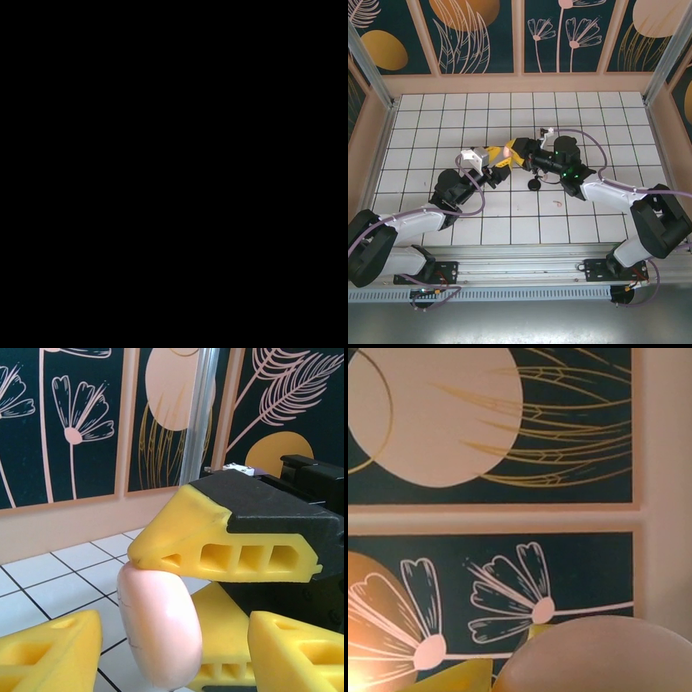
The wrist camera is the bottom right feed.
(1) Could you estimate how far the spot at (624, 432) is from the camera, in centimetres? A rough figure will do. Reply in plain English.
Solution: The spot at (624, 432) lies at roughly 67 centimetres from the camera.
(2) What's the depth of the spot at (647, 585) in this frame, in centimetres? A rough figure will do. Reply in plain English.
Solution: From the viewpoint of this photo, the spot at (647, 585) is 67 centimetres away.
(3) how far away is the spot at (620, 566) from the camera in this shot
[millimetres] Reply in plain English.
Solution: The range from the camera to the spot at (620, 566) is 672 millimetres.
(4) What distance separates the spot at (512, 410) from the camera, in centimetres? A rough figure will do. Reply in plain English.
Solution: Seen from the camera, the spot at (512, 410) lies at a depth of 68 centimetres.
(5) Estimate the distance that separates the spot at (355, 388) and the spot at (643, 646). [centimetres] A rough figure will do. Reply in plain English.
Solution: The distance separating the spot at (355, 388) and the spot at (643, 646) is roughly 70 centimetres.
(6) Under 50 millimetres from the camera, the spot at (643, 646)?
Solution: No
